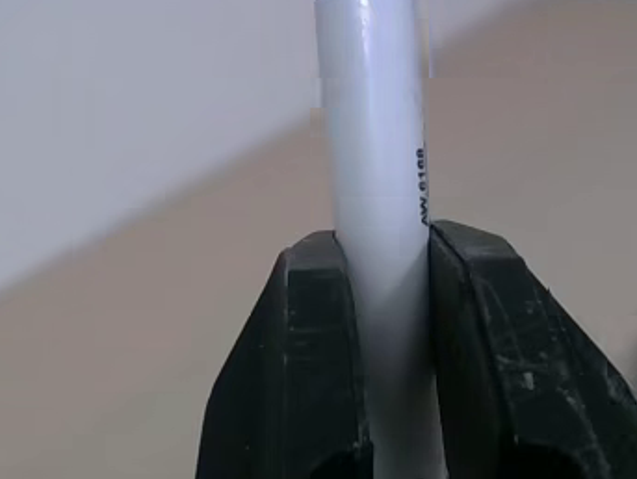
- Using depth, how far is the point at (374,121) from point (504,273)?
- about 2.5 centimetres
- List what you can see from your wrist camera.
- Black gripper fingers, a white cylindrical object, a plain pale background
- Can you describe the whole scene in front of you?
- My two black, scuffed gripper fingers are closed around a smooth white cylinder that looks like a pen or marker, with small dark printing on its right side. Behind it is a blurry background, pale grey-white at the upper left and beige-brown elsewhere.
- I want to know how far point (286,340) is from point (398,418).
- about 2.8 centimetres
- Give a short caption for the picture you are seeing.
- A white, pen-like cylinder held between two black gripper fingers against a blurred background.
